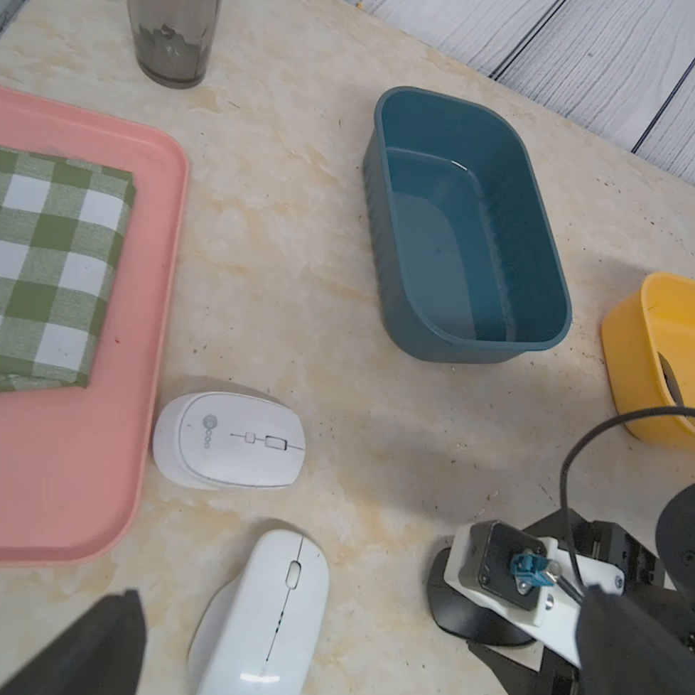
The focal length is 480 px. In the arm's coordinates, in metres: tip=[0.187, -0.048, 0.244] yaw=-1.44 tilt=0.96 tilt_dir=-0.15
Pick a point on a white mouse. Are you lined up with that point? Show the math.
White mouse: at (253, 645)
Going straight down, the gripper lands at: (203, 581)
Gap right in the image ≈ 0.027 m
Gap up in the image ≈ -0.030 m
Image right, in the arm's axes = (cos(yaw), sin(yaw)) = (cos(-1.44), sin(-1.44)) = (0.130, -0.991)
Image up, in the arm's axes = (-sin(yaw), cos(yaw)) = (0.991, 0.130)
Move = gap right · image right + gap up · image up = 0.027 · (0.130, -0.991) + (-0.030) · (0.991, 0.130) = (-0.026, -0.031) m
Goal = tip + move = (0.187, -0.048) + (-0.026, -0.031) = (0.161, -0.079) m
Distance to move = √((-0.026)² + (-0.031)²) = 0.040 m
Lined up (within 0.02 m)? 0.040 ≥ 0.02, so no
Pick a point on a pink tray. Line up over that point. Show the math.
Pink tray: at (6, 477)
Going straight down, the gripper lands at: (203, 581)
Gap right in the image ≈ -0.116 m
Gap up in the image ≈ 0.051 m
Image right, in the arm's axes = (cos(yaw), sin(yaw)) = (cos(-1.44), sin(-1.44)) = (0.130, -0.991)
Image up, in the arm's axes = (-sin(yaw), cos(yaw)) = (0.991, 0.130)
Move = gap right · image right + gap up · image up = -0.116 · (0.130, -0.991) + 0.051 · (0.991, 0.130) = (0.035, 0.122) m
Goal = tip + move = (0.187, -0.048) + (0.035, 0.122) = (0.222, 0.074) m
Distance to move = √(0.035² + 0.122²) = 0.127 m
Lined up before the move (within 0.02 m)? 0.127 ≥ 0.02, so no
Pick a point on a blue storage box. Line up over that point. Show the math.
Blue storage box: at (466, 254)
Going straight down, the gripper lands at: (203, 581)
Gap right in the image ≈ 0.220 m
Gap up in the image ≈ 0.270 m
Image right, in the arm's axes = (cos(yaw), sin(yaw)) = (cos(-1.44), sin(-1.44)) = (0.130, -0.991)
Image up, in the arm's axes = (-sin(yaw), cos(yaw)) = (0.991, 0.130)
Move = gap right · image right + gap up · image up = 0.220 · (0.130, -0.991) + 0.270 · (0.991, 0.130) = (0.296, -0.183) m
Goal = tip + move = (0.187, -0.048) + (0.296, -0.183) = (0.483, -0.231) m
Distance to move = √(0.296² + (-0.183)²) = 0.348 m
Lined up before the move (within 0.02 m)? 0.348 ≥ 0.02, so no
